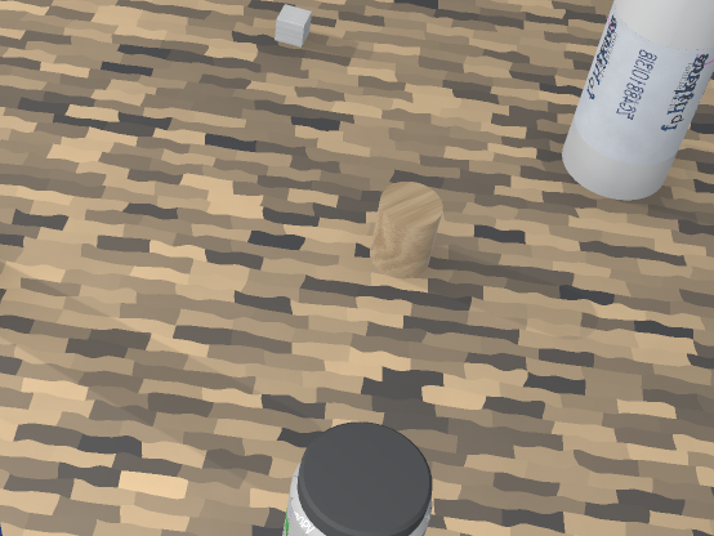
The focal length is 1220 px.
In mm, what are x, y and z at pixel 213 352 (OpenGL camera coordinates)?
(-101, -60, -855)

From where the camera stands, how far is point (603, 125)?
96.8 cm

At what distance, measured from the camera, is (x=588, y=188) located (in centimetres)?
101.4

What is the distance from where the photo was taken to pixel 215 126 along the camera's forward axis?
1.009 metres

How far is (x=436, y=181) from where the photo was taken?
999mm

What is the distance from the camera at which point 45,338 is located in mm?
844

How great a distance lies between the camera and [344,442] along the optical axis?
2.086ft

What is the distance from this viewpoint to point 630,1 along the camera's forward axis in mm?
896

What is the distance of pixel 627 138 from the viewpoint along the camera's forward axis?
0.963 metres

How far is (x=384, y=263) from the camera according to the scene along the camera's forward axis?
3.008 feet
